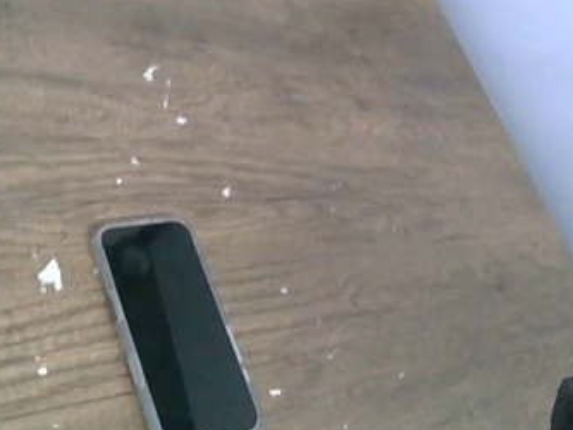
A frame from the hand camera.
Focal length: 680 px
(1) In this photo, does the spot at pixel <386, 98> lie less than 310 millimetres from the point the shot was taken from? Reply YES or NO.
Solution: NO.
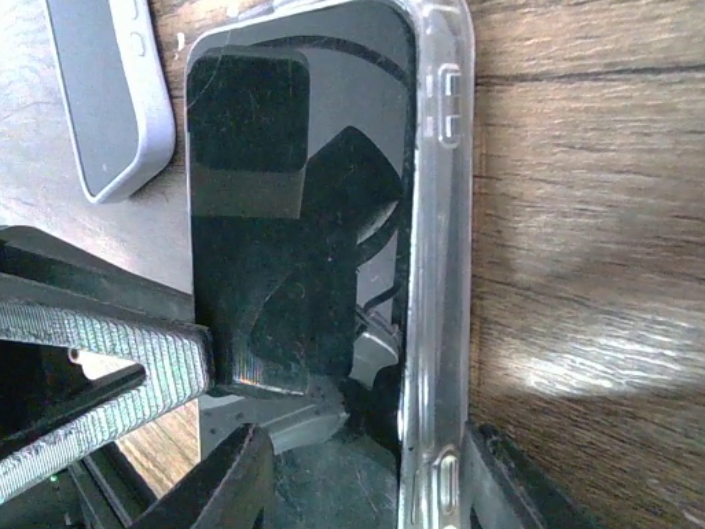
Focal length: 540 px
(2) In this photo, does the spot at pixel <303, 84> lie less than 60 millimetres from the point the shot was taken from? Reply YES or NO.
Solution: NO.
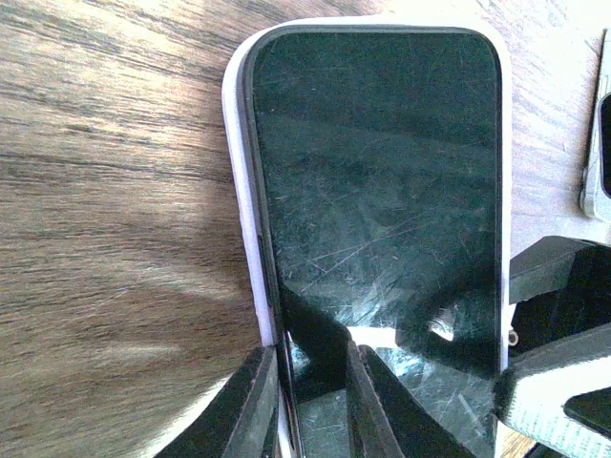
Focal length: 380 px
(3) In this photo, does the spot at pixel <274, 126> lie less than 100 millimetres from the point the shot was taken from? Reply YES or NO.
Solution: YES.
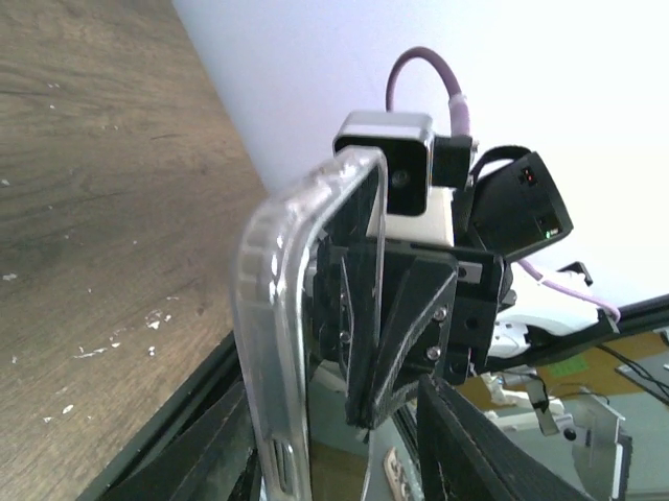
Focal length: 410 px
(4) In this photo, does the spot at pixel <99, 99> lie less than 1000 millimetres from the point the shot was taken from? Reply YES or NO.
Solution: YES.
